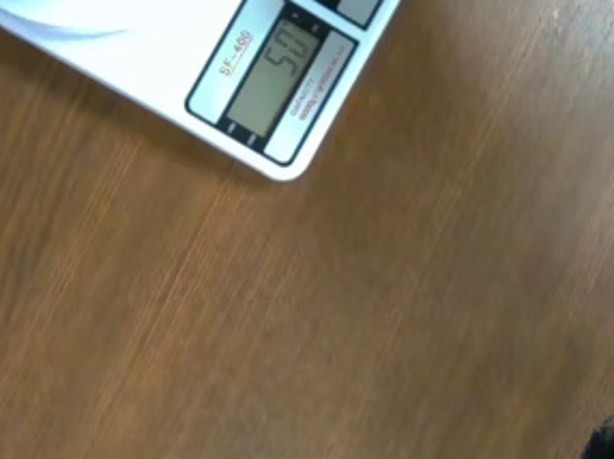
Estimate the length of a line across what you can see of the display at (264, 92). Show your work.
Actual size ≈ 5.3 cm
Edges: (244, 128), (302, 28)
Size in pixels = √((302 − 244)² + (128 − 28)²) = 116 px
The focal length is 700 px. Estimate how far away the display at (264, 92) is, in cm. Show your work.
Depth = focal length × actual size ÷ size in pixels = 700 × 5.3 ÷ 116 = 32.0 cm
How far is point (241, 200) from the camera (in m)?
0.332
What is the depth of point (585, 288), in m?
0.334
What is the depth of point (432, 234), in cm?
33.3
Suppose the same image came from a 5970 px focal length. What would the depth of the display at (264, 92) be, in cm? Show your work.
Depth = focal length × actual size ÷ size in pixels = 5970 × 5.3 ÷ 116 = 272.8 cm
